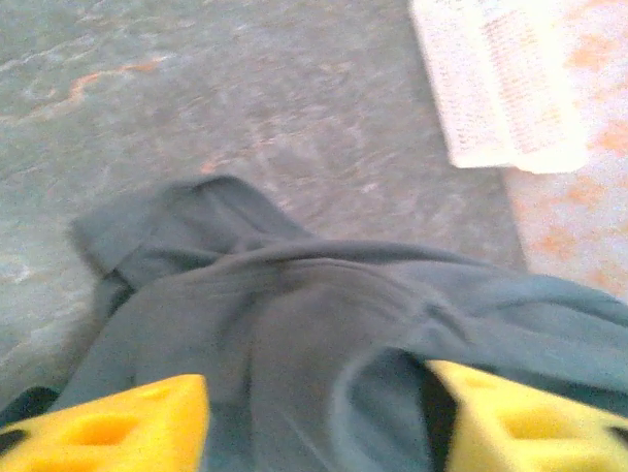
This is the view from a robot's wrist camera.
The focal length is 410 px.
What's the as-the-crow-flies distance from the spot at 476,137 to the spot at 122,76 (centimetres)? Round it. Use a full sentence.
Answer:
The spot at 476,137 and the spot at 122,76 are 44 centimetres apart.
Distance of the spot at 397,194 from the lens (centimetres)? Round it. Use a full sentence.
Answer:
Measured from the camera, the spot at 397,194 is 51 centimetres away.
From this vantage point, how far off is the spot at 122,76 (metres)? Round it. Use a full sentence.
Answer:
The z-distance from the camera to the spot at 122,76 is 0.32 metres.
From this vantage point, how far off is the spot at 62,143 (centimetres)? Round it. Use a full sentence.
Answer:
Along the camera's viewing axis, the spot at 62,143 is 28 centimetres out.
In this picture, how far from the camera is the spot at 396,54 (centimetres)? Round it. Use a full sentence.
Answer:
The depth of the spot at 396,54 is 58 centimetres.
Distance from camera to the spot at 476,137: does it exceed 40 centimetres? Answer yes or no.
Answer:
Yes
